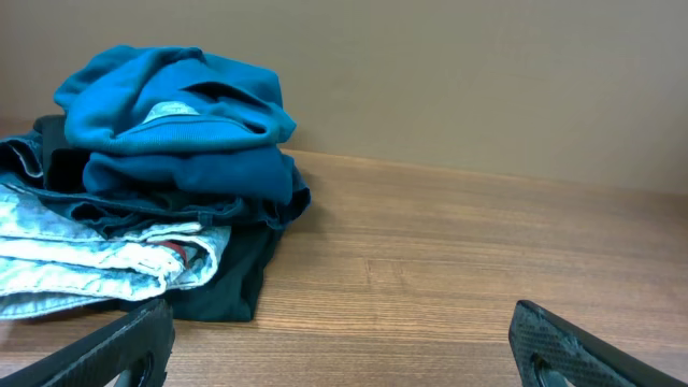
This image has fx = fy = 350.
Q1. does the camera sit more than 30 inches from point (261,233)
A1. no

Q2. Quick one: point (604,18) nearer the lens than point (417,335)?
A2. no

Q3. I'd like to know the distance between point (419,311) and point (604,18). Tell me briefly.
A3. That's roughly 21.2 inches.

